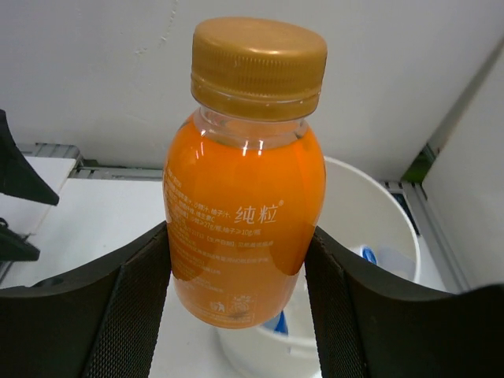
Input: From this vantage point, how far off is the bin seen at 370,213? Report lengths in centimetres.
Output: 31.1 cm
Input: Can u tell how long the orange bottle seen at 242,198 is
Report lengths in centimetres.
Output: 11.8 cm
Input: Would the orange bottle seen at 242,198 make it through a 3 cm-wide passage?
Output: no
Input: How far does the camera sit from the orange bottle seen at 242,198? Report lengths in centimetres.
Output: 9.1 cm
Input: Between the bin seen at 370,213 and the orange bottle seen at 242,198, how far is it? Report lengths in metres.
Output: 0.252 m
